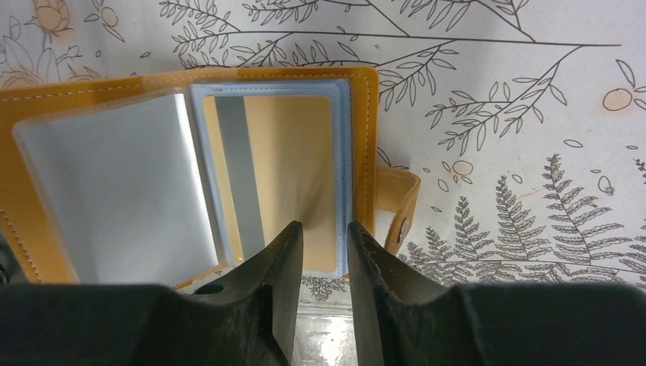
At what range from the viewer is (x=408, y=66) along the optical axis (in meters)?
0.126

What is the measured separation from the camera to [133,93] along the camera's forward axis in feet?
0.419

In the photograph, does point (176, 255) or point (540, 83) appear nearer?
point (540, 83)

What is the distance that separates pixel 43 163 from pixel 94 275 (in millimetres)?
49

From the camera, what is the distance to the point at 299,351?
0.210 m

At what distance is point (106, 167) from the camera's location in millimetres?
127

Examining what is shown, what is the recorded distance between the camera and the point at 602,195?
13.1 centimetres

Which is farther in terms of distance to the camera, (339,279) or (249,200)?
(339,279)

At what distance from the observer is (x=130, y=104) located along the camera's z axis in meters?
0.126

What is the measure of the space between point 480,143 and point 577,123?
3.4cm

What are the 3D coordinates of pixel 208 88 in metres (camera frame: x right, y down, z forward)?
(-0.048, -0.040, 0.134)

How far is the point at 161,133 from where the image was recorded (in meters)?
0.136

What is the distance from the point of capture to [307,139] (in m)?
0.135

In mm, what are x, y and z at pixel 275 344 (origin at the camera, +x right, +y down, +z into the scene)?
(-11, 35, 72)

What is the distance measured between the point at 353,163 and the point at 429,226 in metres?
0.049

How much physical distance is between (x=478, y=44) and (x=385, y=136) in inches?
1.86

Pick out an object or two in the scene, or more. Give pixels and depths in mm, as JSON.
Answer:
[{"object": "desk", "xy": [495, 115], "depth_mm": 127}]

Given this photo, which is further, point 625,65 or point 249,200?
point 249,200
